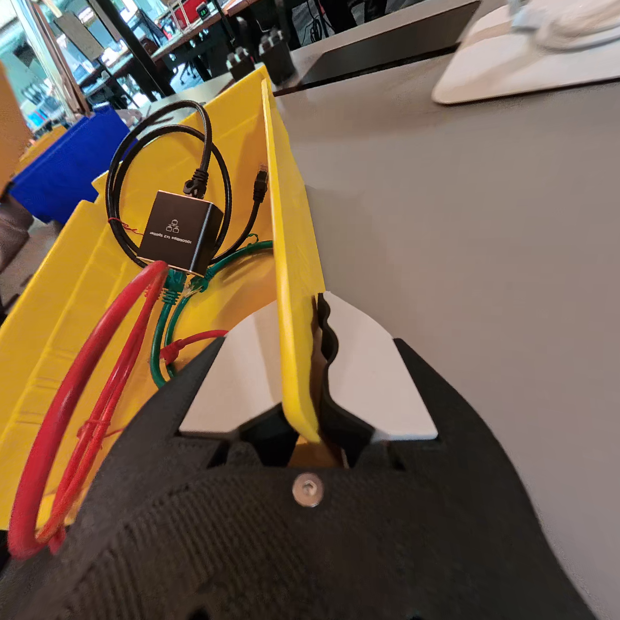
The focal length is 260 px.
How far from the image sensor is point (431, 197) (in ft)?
0.684

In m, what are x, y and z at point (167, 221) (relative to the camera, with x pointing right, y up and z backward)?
(-0.106, 0.066, -0.194)

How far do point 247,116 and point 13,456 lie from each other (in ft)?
1.000

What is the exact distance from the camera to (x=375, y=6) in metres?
1.420

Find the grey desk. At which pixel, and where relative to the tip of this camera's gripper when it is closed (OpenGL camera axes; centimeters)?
[470, 268], offset (10.3, 2.0, -2.2)

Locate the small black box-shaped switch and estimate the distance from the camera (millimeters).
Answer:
(181,231), 191 millimeters

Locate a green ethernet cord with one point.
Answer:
(160, 328)

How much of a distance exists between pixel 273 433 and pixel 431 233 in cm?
18.1

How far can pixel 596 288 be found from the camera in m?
0.134

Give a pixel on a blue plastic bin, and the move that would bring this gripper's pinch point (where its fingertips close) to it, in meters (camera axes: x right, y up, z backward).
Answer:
[67, 168], offset (-0.518, 0.296, -0.410)

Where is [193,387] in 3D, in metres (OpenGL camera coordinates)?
(-0.034, -0.023, -0.076)

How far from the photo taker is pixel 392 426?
0.067m

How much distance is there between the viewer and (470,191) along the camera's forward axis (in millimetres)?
195

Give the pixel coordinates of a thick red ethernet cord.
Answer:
(77, 386)

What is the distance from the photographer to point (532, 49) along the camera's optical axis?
9.32 inches

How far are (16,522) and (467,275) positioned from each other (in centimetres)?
23.6

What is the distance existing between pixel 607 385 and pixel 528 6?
14.59 inches

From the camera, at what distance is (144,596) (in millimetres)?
38

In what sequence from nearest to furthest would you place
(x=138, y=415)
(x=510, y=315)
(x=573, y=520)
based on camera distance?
(x=138, y=415), (x=573, y=520), (x=510, y=315)

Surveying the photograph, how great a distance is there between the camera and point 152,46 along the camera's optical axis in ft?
10.052

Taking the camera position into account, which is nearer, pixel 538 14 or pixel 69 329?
pixel 69 329

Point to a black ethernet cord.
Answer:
(168, 134)
